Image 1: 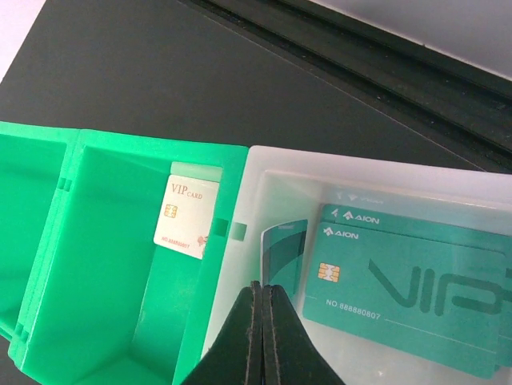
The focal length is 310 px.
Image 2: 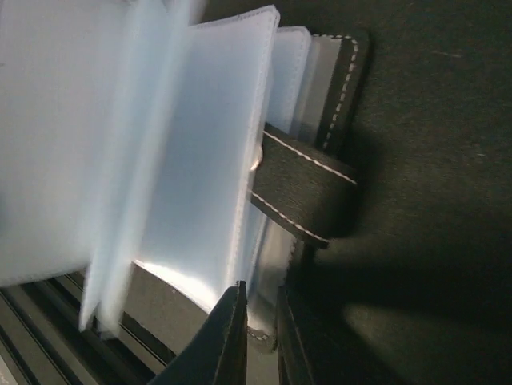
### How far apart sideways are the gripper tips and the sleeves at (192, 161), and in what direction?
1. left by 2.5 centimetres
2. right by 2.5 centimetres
1

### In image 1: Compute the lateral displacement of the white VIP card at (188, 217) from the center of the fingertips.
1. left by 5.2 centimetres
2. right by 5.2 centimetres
1

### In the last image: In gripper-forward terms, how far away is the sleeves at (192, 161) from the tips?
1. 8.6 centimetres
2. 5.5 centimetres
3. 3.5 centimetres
3

